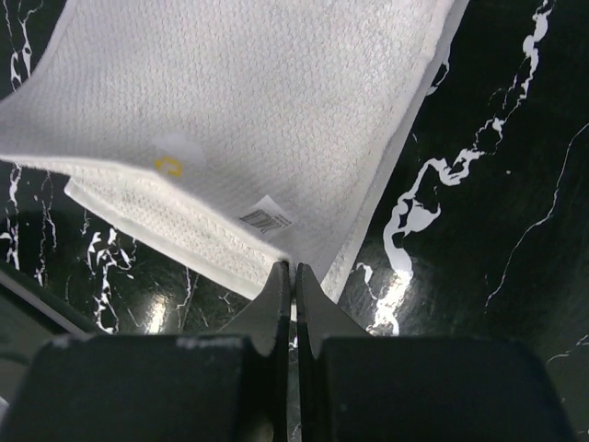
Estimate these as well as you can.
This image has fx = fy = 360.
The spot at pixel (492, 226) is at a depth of 18.5 centimetres.
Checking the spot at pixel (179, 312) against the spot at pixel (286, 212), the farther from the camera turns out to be the spot at pixel (179, 312).
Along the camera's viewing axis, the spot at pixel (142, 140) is 22.1 centimetres out.
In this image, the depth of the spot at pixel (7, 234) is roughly 34.3 centimetres.
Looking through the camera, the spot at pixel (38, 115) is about 22.7 centimetres away.
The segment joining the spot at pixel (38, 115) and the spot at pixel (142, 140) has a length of 7.2 centimetres.
